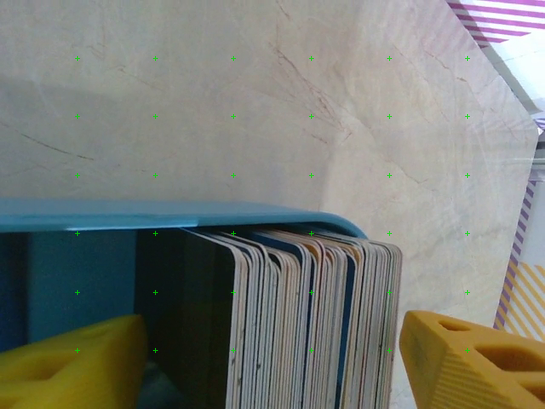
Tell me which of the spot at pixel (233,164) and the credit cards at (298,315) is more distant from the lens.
the spot at pixel (233,164)
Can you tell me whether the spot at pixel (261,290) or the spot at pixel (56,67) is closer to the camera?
the spot at pixel (261,290)
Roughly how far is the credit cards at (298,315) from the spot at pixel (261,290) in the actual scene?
about 1.2 centimeters
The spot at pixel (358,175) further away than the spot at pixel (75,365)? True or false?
true
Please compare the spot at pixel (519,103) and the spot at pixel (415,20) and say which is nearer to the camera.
the spot at pixel (415,20)
